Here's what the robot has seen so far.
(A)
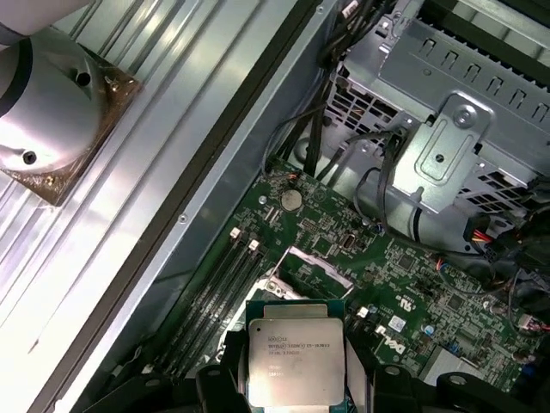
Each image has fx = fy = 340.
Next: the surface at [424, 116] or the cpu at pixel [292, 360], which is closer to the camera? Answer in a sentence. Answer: The cpu at pixel [292, 360] is closer to the camera.
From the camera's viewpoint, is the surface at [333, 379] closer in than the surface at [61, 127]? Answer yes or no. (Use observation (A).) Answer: yes
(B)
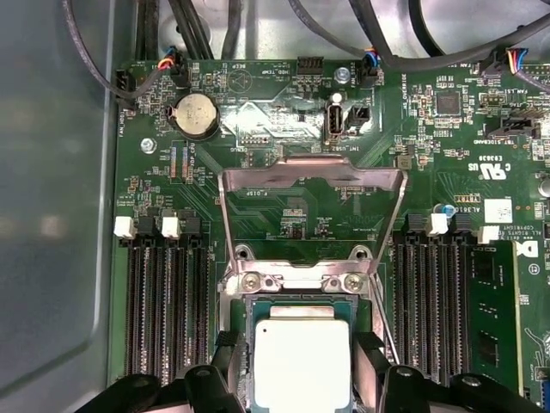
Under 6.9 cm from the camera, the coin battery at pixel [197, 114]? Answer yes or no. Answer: no
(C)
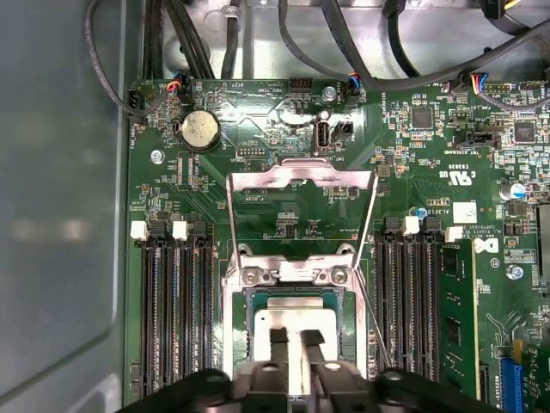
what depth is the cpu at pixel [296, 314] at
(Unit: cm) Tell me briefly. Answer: Looks like 17 cm.
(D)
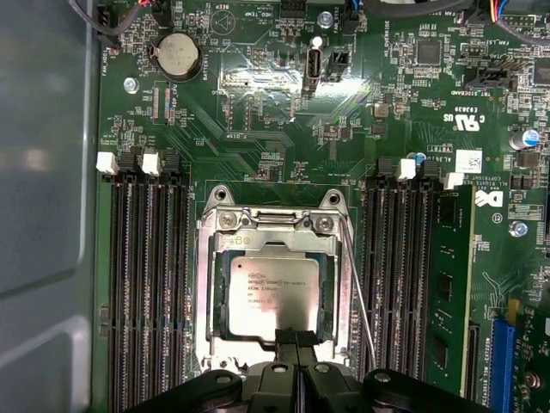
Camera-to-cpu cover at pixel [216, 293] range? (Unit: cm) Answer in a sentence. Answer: The camera is 17 cm from the cpu cover at pixel [216, 293].
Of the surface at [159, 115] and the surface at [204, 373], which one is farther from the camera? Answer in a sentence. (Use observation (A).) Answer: I think the surface at [159, 115].
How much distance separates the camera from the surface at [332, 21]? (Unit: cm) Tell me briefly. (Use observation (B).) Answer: Roughly 18 cm from the viewpoint.
